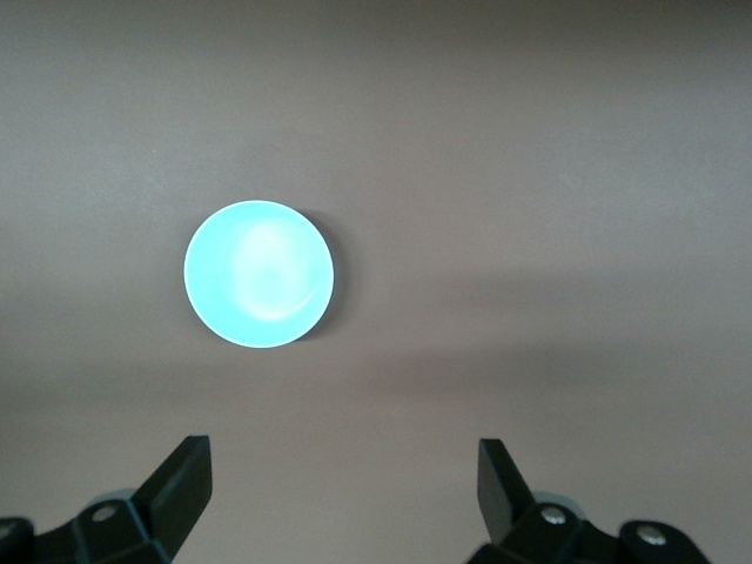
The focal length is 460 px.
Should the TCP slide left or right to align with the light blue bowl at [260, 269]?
The light blue bowl at [260, 269]? left.
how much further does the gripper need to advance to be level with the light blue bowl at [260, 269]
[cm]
About 24.6 cm.
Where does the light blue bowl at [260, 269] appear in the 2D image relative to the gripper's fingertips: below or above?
The light blue bowl at [260, 269] appears above the gripper's fingertips in the 2D image.
